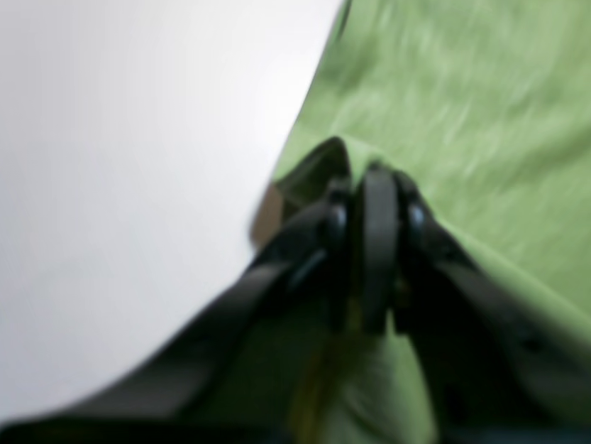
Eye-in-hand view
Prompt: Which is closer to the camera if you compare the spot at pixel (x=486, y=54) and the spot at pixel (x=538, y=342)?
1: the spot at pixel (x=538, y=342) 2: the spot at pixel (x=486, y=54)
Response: 1: the spot at pixel (x=538, y=342)

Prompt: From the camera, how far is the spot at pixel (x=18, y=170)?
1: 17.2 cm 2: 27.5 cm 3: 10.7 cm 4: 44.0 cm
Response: 1: 17.2 cm

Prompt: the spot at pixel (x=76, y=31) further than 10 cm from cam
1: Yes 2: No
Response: 1: Yes

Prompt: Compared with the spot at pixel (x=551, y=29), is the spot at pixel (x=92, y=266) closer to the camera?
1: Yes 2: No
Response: 1: Yes

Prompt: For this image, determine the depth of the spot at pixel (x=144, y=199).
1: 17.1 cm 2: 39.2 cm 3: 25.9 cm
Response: 1: 17.1 cm

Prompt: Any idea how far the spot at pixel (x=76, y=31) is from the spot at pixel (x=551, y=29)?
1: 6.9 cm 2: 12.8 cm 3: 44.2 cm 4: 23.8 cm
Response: 4: 23.8 cm

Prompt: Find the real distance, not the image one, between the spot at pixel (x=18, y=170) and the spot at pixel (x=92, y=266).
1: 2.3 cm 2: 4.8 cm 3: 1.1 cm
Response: 2: 4.8 cm

